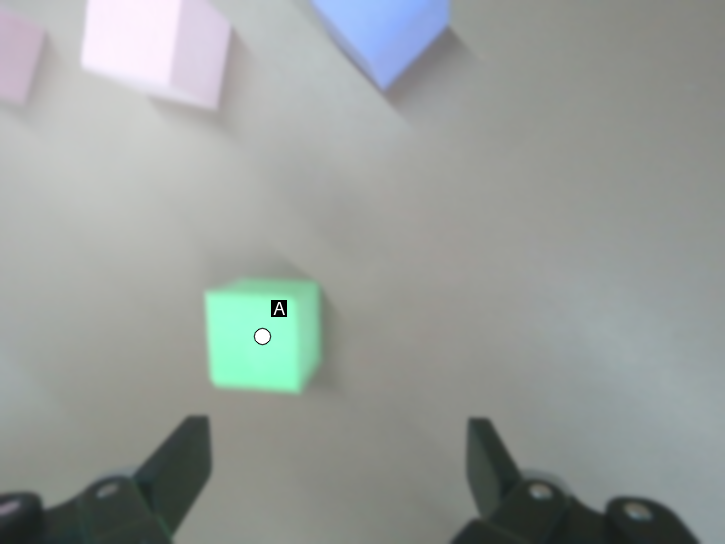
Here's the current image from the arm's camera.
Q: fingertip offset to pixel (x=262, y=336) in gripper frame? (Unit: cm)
left by 5.6 / up by 1.4 / forward by 11.7
